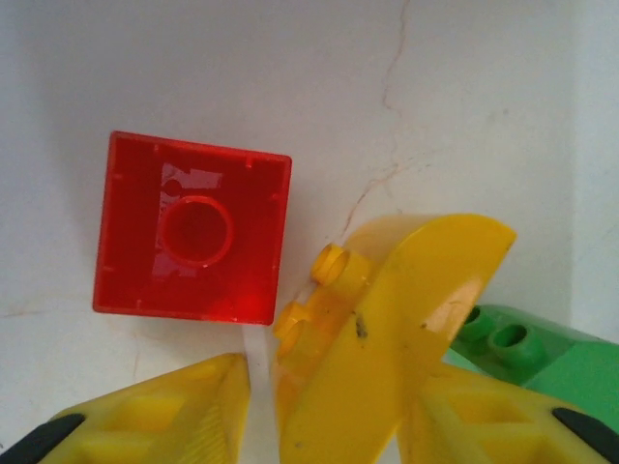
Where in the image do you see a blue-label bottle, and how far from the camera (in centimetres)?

There isn't a blue-label bottle in this view.

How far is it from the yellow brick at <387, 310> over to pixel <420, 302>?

0.6 centimetres.

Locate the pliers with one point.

I'd need a view that shows the pliers, and this one doesn't.

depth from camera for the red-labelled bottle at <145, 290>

This photo doesn't show any red-labelled bottle.

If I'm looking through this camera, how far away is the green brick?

7.5 centimetres.

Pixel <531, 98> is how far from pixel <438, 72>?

2.8 centimetres.

